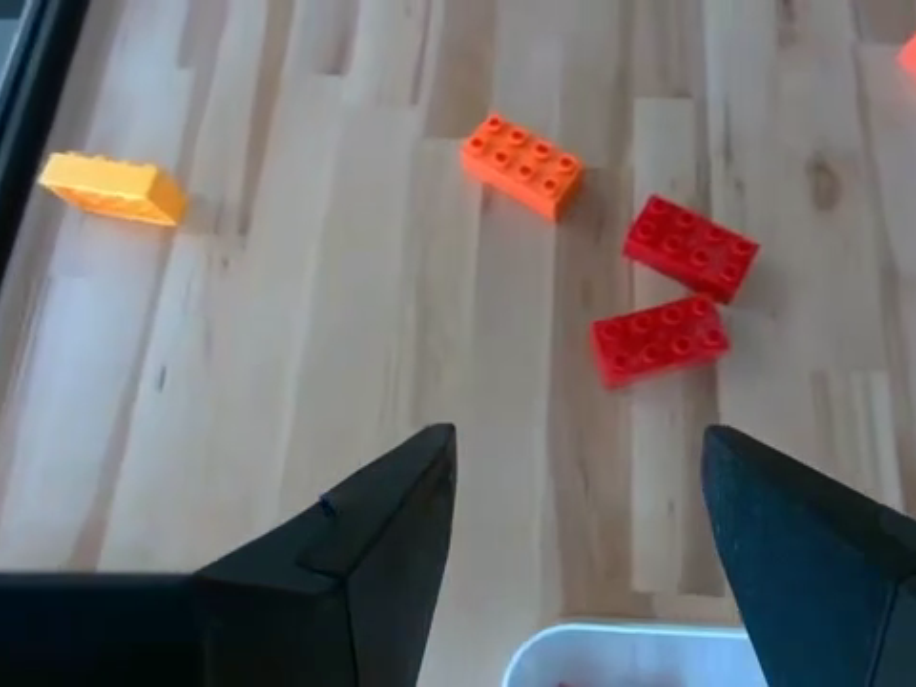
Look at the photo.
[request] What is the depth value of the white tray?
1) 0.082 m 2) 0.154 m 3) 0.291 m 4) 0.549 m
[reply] 3
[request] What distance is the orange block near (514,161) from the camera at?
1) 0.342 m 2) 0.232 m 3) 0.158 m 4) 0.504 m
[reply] 1
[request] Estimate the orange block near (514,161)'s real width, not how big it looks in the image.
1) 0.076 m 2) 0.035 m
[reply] 2
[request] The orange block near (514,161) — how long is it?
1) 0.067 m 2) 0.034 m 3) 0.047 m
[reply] 1
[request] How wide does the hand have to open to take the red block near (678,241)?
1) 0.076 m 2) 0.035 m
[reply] 2
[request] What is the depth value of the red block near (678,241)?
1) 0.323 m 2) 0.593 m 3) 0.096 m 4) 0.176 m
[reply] 1
